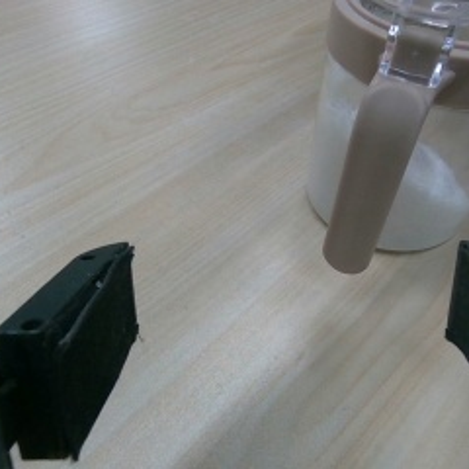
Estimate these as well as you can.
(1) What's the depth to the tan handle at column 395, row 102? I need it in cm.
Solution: 11.2 cm
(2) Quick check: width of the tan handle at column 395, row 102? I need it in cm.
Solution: 1.7 cm
